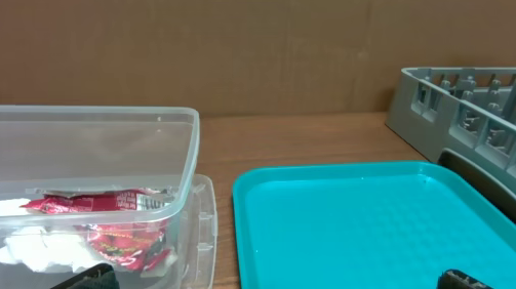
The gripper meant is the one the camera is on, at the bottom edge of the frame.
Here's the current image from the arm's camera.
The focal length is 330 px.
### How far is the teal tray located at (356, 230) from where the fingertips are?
It measures 0.281 m.

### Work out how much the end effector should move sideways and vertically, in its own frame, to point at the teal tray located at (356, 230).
Go 0.083 m right and 0.150 m down.

